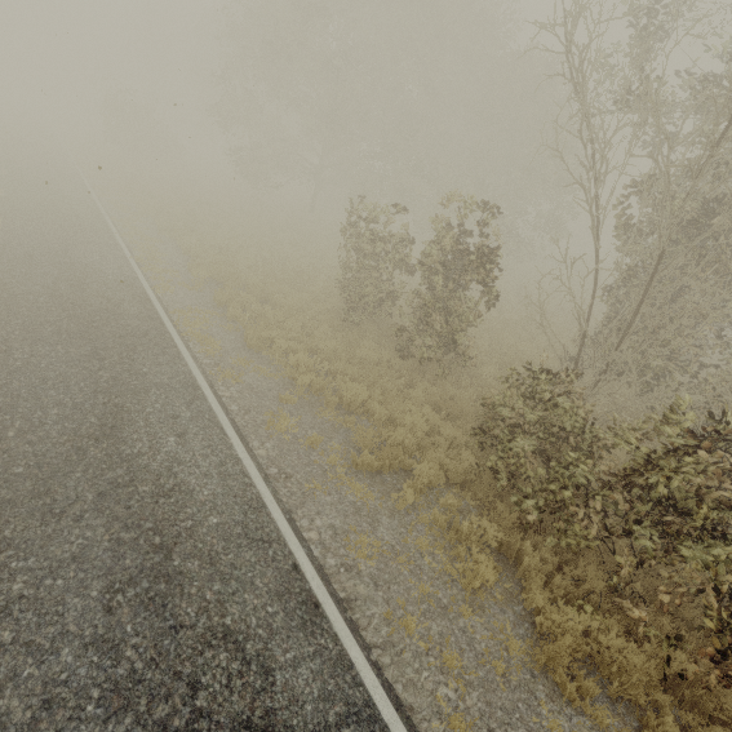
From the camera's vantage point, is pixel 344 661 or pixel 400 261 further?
pixel 400 261

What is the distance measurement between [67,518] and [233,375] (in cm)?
471

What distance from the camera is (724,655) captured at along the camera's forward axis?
533cm

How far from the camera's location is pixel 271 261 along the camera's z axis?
18.0 metres

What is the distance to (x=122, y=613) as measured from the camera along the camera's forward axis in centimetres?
451

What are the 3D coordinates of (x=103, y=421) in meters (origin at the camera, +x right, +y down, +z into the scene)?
(-4.52, 0.96, 7.03)

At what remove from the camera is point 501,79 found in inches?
965

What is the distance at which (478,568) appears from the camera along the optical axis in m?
6.53

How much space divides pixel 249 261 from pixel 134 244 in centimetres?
452

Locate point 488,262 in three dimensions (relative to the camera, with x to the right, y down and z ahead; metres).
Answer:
(2.83, -2.38, 9.61)

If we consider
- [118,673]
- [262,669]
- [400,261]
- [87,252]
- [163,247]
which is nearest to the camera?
[118,673]

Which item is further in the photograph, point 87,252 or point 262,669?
point 87,252

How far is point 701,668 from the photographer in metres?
5.51

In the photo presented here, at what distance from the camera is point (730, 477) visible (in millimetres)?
6254

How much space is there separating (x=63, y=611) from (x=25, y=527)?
4.47 ft

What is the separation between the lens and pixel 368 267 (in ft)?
43.9

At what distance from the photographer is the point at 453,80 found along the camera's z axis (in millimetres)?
29743

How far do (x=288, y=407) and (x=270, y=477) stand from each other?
2282 millimetres

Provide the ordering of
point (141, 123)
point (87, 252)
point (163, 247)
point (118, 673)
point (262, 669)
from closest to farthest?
point (118, 673)
point (262, 669)
point (87, 252)
point (163, 247)
point (141, 123)

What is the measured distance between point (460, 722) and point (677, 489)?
4.15 metres

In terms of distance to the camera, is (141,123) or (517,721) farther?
(141,123)
